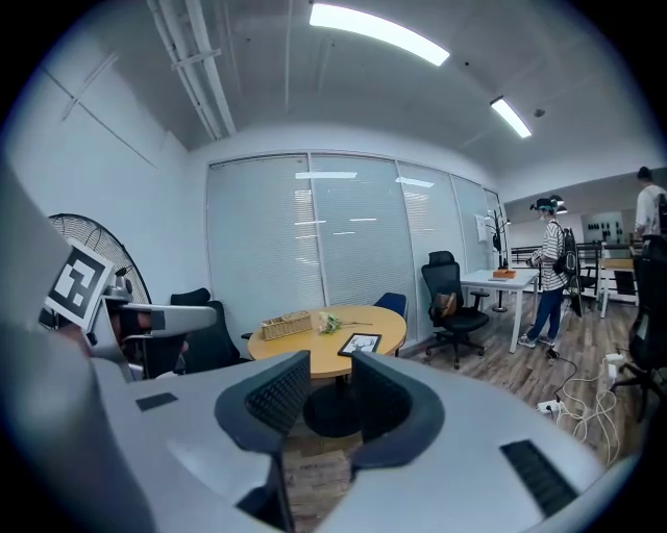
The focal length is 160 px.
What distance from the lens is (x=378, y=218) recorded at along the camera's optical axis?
160.0cm

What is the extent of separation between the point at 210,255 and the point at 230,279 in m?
0.30

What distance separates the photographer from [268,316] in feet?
4.45

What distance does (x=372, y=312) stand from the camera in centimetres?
111.4

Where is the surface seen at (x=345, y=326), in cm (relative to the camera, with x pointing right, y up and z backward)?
(6.9, -33.9, -91.9)

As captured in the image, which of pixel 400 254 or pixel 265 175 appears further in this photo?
pixel 400 254

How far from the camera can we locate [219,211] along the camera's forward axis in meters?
1.23

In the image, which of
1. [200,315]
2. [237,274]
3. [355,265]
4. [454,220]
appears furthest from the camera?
[454,220]

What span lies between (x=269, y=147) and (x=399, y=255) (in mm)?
1824

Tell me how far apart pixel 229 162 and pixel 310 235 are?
3.769 feet

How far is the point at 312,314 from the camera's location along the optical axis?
1.24m

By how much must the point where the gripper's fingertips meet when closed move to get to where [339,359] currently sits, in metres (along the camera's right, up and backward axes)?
(0.028, -0.303, -0.470)

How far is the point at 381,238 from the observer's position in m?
1.61

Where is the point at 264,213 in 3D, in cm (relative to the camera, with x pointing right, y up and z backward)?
(-64.6, 52.4, -133.6)

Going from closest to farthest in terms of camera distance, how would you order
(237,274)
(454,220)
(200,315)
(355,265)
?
(200,315)
(237,274)
(355,265)
(454,220)

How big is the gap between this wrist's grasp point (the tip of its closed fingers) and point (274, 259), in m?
1.38

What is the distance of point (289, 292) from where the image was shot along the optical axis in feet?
4.60

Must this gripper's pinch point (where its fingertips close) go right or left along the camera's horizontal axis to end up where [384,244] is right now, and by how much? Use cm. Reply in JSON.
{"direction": "right", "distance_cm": 53.9}

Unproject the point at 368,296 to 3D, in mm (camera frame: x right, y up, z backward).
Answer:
(353, -265, -1579)

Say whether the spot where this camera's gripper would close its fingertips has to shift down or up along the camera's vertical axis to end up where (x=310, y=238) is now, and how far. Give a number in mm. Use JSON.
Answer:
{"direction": "up", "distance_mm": 348}

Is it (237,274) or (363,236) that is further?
(363,236)

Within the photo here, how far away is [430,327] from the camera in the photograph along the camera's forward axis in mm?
1798

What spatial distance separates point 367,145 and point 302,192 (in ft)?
3.40

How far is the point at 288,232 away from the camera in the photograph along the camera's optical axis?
139.1 centimetres

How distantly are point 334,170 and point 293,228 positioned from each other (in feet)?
2.52

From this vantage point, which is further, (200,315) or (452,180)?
(452,180)

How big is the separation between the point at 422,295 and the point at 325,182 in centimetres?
168.4
